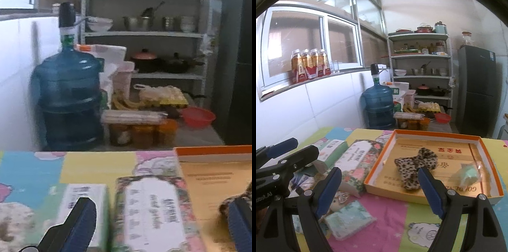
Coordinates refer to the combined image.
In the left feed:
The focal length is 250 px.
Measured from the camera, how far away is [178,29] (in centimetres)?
210.1

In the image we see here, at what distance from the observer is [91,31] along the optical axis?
188.7 centimetres

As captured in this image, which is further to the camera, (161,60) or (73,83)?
(161,60)

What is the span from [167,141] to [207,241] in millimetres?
817

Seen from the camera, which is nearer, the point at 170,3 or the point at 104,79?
the point at 104,79

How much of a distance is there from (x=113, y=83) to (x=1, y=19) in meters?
0.86

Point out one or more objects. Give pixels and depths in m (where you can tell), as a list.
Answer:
- floral tissue box [156,232]: 0.215 m
- white-and-green box [99,233]
- orange-rimmed tray [251,150]: 0.409 m

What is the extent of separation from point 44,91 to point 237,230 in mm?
981

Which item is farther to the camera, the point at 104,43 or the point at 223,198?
the point at 104,43

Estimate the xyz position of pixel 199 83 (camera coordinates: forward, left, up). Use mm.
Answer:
(2042, -608, 359)

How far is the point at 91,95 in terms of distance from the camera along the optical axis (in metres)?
1.02

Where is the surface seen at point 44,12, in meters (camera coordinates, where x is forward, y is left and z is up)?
(1.160, 0.429, 0.573)

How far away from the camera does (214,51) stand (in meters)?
2.18

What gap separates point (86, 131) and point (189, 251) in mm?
897

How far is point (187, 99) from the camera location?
5.345 ft

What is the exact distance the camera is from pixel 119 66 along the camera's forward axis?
4.551 feet

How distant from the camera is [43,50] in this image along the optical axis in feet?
3.47

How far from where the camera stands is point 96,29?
6.198 feet
